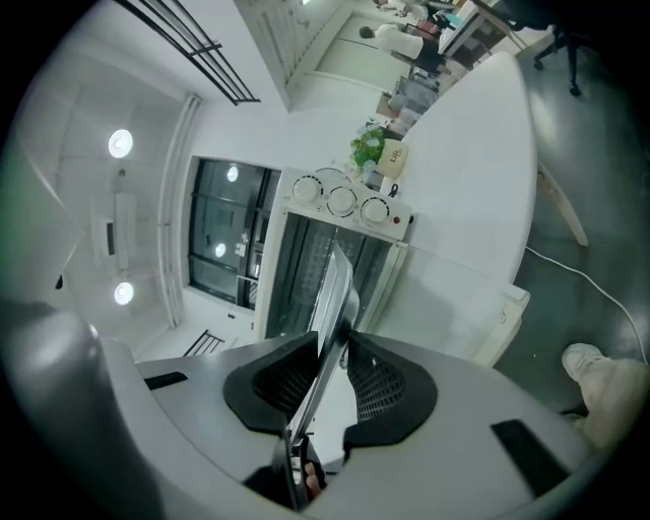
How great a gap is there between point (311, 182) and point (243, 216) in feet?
11.57

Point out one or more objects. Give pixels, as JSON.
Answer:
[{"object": "tray", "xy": [332, 304]}, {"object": "oven", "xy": [340, 239]}]

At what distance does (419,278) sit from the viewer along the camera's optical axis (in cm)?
22.4

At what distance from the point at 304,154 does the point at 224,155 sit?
1.71 m

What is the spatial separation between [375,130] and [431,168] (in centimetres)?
22.3

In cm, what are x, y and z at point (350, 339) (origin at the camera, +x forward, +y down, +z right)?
(9.6, 5.3, 1.2)

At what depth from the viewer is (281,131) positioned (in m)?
2.32

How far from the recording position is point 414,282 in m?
0.23

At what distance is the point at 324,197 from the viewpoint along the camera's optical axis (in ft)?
0.82

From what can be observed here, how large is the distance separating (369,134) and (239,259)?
3.74 metres

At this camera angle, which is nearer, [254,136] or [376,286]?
[376,286]

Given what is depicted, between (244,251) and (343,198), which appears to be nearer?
(343,198)

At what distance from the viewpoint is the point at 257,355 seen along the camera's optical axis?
0.07 m

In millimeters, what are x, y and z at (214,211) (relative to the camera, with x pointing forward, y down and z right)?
(3015, -1145, -2789)

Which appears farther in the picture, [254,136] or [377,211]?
[254,136]

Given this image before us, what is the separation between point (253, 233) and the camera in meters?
3.16

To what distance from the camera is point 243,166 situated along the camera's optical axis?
9.013 ft

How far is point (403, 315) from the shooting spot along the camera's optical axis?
23.5cm
